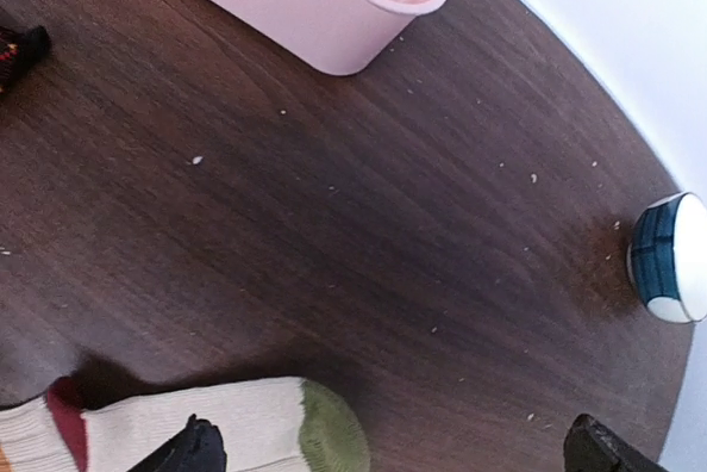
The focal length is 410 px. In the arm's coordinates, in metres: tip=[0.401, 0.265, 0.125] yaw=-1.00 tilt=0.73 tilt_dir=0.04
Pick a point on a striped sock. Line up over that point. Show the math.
Striped sock: at (294, 439)
Where the gripper would land: (304, 382)
Gap right in the image ~ -0.005 m
Gap up in the image ~ -0.030 m
Image right, in the arm's axes = (cos(yaw), sin(yaw)) = (cos(-1.00), sin(-1.00)) = (0.540, -0.841)
Image up, in the arm's axes = (-sin(yaw), cos(yaw)) = (0.841, 0.540)
Move = gap right * image right + gap up * image up = -0.005 * (0.540, -0.841) + (-0.030) * (0.841, 0.540) = (-0.028, -0.012) m
Goal = tip + move = (0.401, 0.265) + (-0.028, -0.012) = (0.373, 0.253) m
Length of the move = sqrt((-0.028)**2 + (-0.012)**2) = 0.030 m
Already lined up (within 0.02 m)? 0.030 >= 0.02, so no
